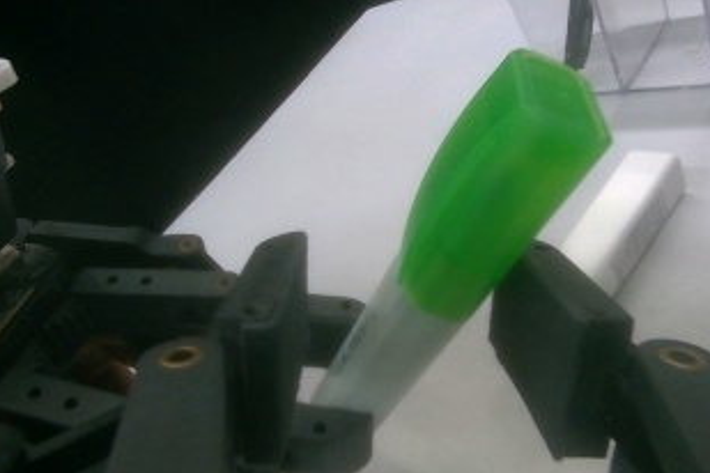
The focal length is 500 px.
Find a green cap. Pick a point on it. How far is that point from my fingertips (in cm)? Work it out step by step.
Where the fingertips would meet: at (394, 265), depth ~ 11.2 cm
Green cap: at (527, 141), depth ~ 6.6 cm
Forward = object depth - fingertip depth = 6.6 - 11.2 = -4.6 cm
Right of the fingertips ~ 1.4 cm
Down from the fingertips ~ -1.9 cm
Distance = sqrt(forward**2 + right**2 + down**2) = sqrt((-4.6)**2 + 1.4**2 + (-1.9)**2) = 5.2 cm
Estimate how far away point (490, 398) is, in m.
0.18
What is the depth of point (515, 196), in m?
0.06
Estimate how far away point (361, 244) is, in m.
0.29
